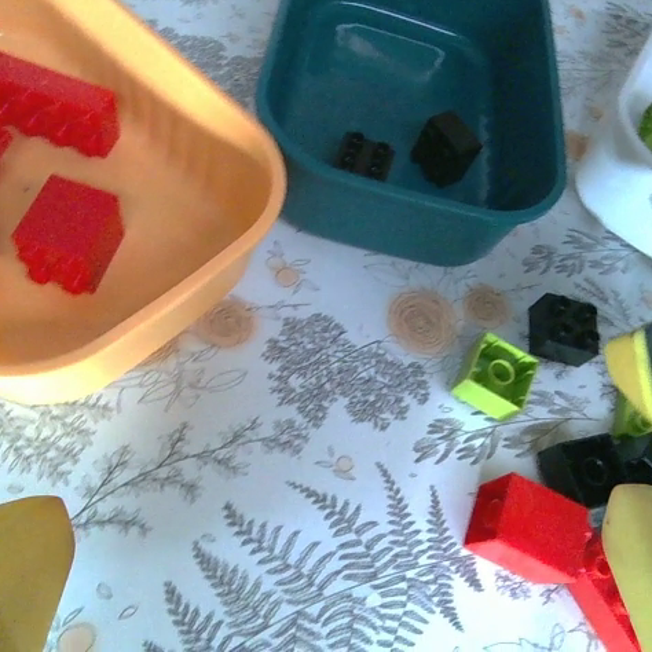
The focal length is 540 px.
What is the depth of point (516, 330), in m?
0.305
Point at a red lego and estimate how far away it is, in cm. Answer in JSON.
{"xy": [44, 102], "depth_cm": 26.5}
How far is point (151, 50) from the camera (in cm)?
25.6
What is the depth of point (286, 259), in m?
0.293
